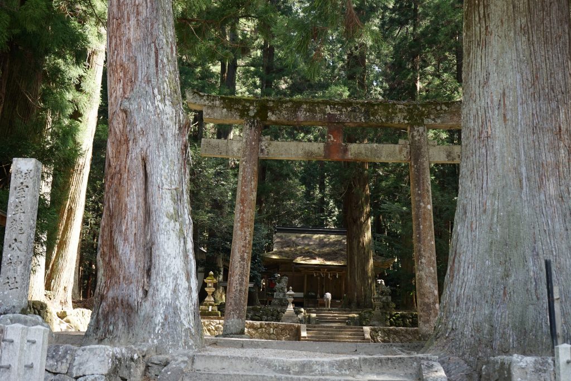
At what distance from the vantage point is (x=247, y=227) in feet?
30.5

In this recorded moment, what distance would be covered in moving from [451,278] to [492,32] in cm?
275

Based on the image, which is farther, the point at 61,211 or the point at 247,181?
the point at 61,211

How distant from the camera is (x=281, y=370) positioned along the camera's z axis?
4887 mm

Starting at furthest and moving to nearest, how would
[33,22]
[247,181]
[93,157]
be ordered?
[93,157] > [247,181] > [33,22]

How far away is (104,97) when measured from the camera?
65.6ft

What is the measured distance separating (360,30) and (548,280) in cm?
558

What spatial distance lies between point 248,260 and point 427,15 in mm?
13149

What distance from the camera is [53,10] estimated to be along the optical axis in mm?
8242

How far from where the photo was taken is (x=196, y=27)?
10602 millimetres

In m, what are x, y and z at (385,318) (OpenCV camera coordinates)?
(2.60, 3.35, 14.16)

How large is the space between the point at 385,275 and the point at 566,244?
18.5 metres

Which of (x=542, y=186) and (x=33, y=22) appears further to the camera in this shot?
(x=33, y=22)

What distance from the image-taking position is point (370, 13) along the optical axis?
60.0 feet

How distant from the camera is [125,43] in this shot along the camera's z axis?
6.11 m

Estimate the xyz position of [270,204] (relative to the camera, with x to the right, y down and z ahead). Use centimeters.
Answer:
(-64, 60, 2330)

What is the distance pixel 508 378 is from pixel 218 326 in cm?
854

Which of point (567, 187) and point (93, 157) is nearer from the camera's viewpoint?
point (567, 187)

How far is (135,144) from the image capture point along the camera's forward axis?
5824 millimetres

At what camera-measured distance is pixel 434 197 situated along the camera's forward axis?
16.3m

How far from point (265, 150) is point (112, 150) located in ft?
13.9

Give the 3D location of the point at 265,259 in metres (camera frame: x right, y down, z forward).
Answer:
(-0.71, 2.38, 18.78)

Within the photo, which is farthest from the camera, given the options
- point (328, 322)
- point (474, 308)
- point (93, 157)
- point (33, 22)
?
point (93, 157)
